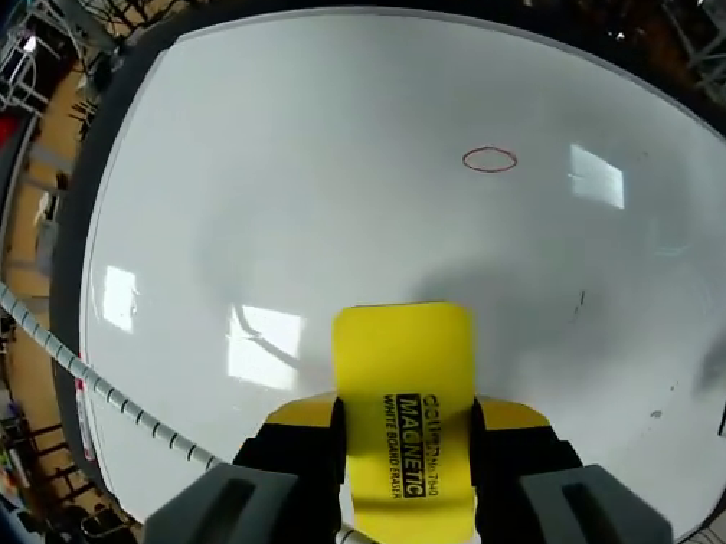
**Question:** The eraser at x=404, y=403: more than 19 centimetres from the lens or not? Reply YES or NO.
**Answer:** NO

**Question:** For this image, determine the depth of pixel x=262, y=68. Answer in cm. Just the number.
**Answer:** 21.1

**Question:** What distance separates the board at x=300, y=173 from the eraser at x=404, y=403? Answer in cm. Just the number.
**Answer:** 16.0

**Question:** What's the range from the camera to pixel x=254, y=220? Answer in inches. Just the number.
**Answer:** 7.7

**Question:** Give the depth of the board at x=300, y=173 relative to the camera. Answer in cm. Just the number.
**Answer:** 19.6

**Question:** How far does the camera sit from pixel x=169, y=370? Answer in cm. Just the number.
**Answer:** 19.7

